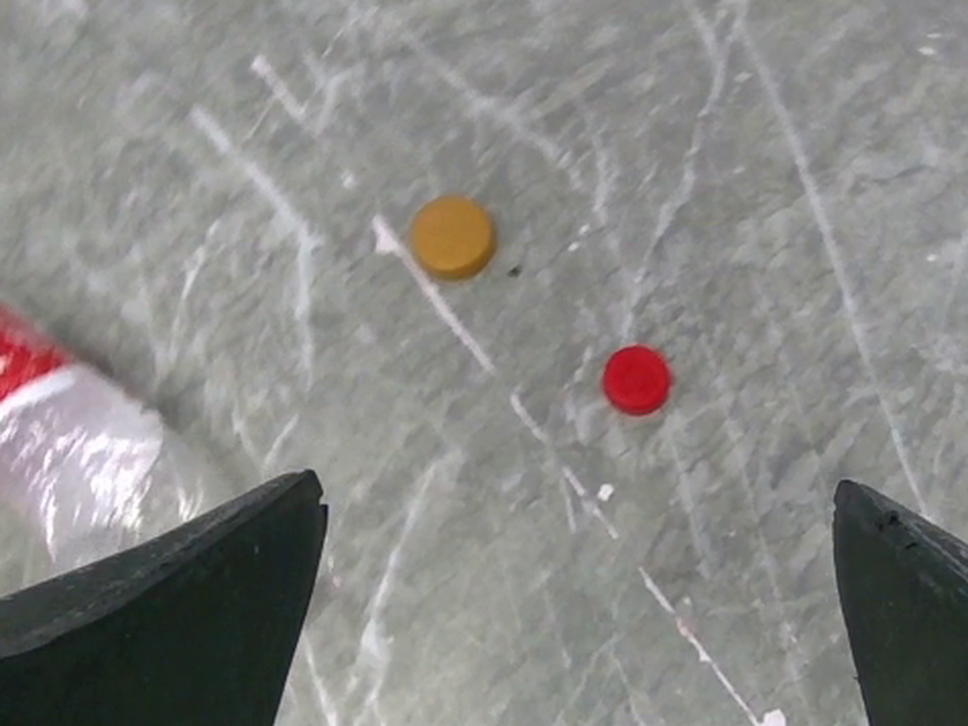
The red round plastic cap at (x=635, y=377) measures 31 mm across.
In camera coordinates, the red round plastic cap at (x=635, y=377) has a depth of 406 mm.
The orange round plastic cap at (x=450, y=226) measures 42 mm across.
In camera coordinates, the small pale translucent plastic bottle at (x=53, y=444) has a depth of 346 mm.
